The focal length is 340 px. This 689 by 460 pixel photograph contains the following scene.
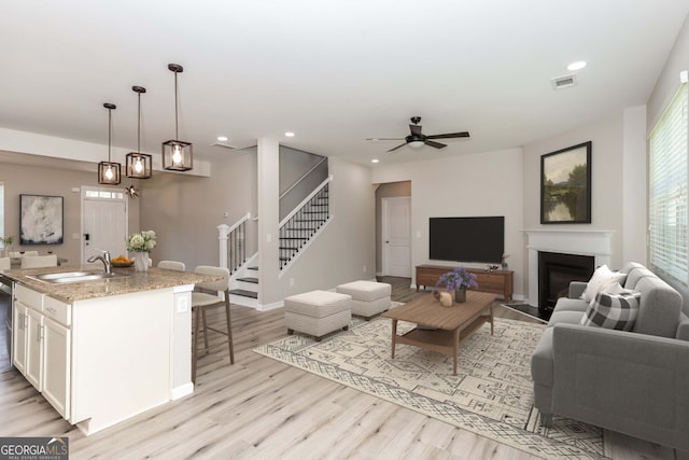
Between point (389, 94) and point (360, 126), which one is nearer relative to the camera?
point (389, 94)

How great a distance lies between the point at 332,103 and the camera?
4023 millimetres

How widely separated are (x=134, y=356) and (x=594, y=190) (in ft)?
18.4

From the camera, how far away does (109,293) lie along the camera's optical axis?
2.26 meters

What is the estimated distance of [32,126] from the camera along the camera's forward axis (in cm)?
481

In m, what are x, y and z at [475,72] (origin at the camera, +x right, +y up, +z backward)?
(1.22, 1.47, -3.22)

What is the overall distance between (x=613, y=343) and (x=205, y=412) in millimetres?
2752

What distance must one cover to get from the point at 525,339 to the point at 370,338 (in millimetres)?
1834

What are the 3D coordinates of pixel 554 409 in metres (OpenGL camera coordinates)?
(1.36, -1.16, -2.23)

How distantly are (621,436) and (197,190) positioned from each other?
26.1 feet

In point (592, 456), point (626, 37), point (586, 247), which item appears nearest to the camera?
point (592, 456)

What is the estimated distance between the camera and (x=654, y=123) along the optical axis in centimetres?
362

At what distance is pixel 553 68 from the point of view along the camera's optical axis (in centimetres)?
313

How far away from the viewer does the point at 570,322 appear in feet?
9.96

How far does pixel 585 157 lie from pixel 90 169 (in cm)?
966

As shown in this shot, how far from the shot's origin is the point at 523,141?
5.83 meters

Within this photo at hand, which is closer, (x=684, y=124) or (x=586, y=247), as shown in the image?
(x=684, y=124)

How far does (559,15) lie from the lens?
7.68 ft

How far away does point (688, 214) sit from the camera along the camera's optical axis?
2.53 meters

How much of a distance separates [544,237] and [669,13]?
3.68m

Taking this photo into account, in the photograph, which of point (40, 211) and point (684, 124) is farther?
point (40, 211)

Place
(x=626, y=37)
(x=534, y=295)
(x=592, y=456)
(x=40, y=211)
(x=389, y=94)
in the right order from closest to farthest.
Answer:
(x=592, y=456)
(x=626, y=37)
(x=389, y=94)
(x=534, y=295)
(x=40, y=211)

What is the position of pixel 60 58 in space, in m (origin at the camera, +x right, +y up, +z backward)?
(-2.40, 1.45, -2.92)
